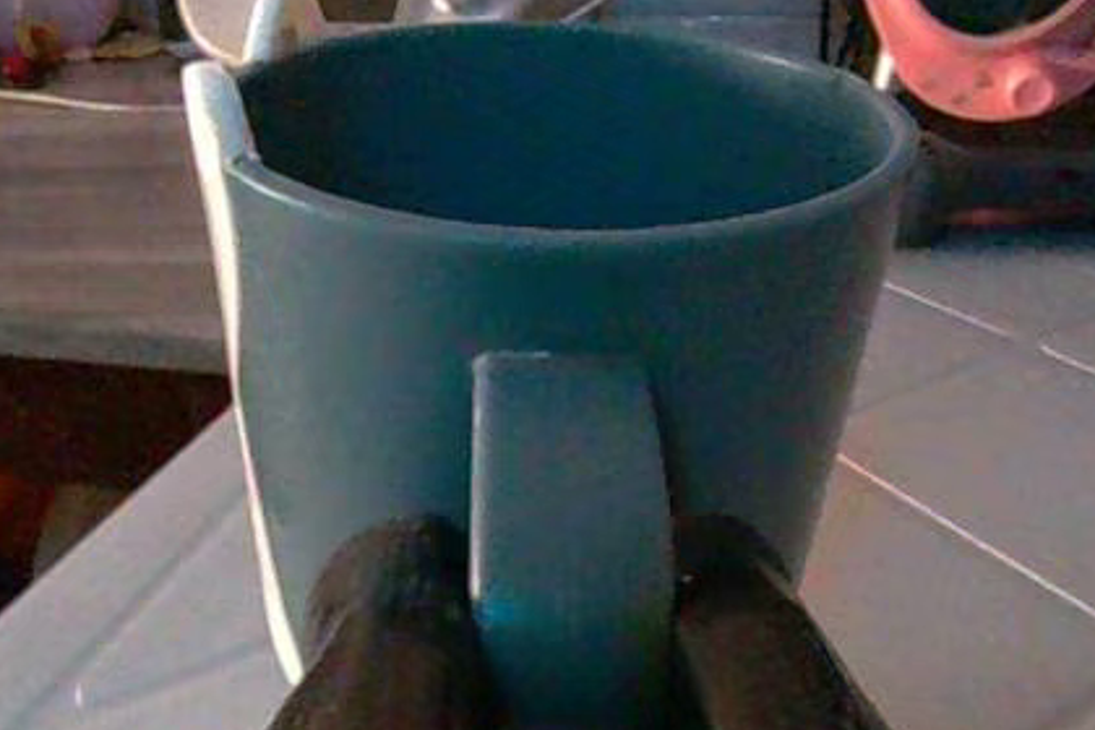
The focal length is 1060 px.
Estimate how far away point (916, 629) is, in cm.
19.9
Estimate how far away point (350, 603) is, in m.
0.077
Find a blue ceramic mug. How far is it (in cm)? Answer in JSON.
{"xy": [551, 275], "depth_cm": 8.4}
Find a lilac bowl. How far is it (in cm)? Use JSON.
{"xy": [74, 1], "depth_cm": 88.4}
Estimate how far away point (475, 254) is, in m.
0.083
